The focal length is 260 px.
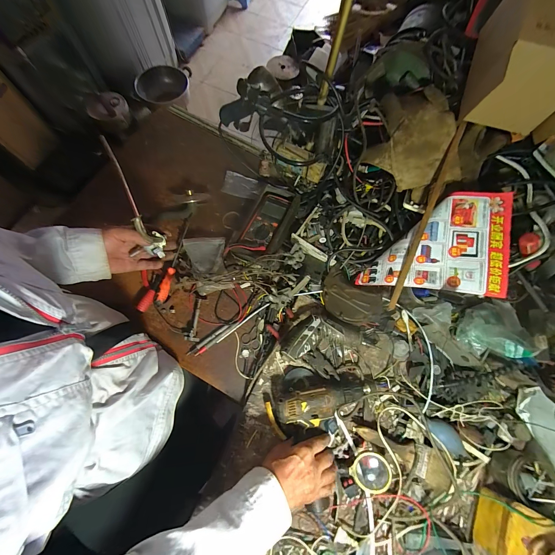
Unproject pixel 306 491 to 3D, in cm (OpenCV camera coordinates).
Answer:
(4.5, 33.9, 41.5)

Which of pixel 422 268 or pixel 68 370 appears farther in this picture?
pixel 422 268

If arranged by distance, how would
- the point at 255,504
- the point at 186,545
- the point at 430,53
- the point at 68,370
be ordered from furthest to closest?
the point at 430,53, the point at 255,504, the point at 186,545, the point at 68,370

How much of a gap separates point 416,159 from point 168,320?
2.214ft

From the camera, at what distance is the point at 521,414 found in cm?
55.5

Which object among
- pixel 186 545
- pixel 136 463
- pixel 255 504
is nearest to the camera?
pixel 186 545

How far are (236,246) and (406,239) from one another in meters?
0.388

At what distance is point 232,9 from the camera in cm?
170.4

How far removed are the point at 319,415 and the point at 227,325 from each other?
0.279 m

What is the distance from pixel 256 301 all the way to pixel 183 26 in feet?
6.483

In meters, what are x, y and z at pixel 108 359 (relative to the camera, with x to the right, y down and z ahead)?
(-0.256, 0.125, 0.397)

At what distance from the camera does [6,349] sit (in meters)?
0.207

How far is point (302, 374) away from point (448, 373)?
0.333 m

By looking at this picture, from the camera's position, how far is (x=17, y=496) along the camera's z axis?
0.189 metres

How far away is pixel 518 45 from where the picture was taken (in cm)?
40.0

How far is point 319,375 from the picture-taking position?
568mm

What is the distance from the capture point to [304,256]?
661 millimetres

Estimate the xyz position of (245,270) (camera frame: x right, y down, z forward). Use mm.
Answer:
(-71, -17, 587)

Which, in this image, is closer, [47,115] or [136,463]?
[136,463]

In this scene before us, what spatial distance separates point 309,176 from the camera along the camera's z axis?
0.628 metres

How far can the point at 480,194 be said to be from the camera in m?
0.529

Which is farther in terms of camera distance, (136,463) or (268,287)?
(268,287)

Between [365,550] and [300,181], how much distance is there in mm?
811
